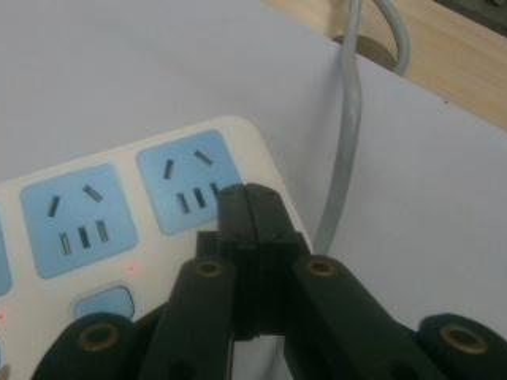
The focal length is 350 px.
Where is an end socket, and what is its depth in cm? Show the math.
Position in the image: (189, 182)
Endpoints: (147, 195), (236, 165)
Span in pixels = √((236 − 147)² + (195 − 165)²) = 94 px
True span ≈ 3.5 cm
Distance from the camera = focal length × true span ÷ span in pixels = 350 × 3.5 ÷ 94 = 13.0 cm
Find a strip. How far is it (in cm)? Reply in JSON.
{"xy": [78, 230], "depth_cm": 11.7}
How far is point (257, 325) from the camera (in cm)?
8.0
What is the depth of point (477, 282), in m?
0.155
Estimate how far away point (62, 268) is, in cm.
11.3
